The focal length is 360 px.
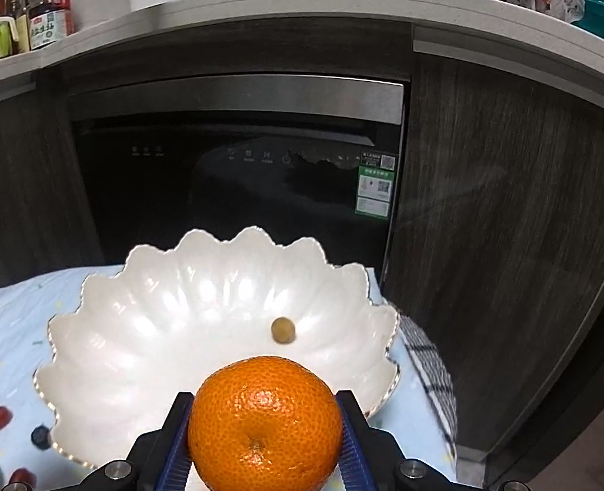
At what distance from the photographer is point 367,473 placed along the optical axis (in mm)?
70

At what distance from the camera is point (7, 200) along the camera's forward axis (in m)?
0.505

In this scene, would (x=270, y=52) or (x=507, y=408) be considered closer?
(x=270, y=52)

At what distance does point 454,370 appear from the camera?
20.84 inches

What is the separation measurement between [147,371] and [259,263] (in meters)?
0.154

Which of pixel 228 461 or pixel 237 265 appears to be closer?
pixel 228 461

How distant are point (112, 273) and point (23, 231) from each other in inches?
12.75

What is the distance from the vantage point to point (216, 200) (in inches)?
21.37

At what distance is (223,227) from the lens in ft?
1.860

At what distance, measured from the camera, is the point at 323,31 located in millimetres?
368

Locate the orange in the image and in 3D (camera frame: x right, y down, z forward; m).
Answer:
[266, 433], at (-0.008, 0.047, 0.082)

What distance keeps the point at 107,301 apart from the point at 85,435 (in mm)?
144

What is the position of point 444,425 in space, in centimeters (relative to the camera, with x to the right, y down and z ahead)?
(11.9, 13.8, 24.9)

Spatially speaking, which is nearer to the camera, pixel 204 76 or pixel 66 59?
pixel 204 76

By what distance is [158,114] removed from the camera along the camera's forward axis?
50.1cm

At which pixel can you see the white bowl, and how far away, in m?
(153, 347), 0.312 m

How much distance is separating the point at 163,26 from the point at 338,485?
0.533m

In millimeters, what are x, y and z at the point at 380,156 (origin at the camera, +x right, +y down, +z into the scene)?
(94, -108, 420)

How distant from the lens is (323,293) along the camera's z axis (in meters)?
0.338
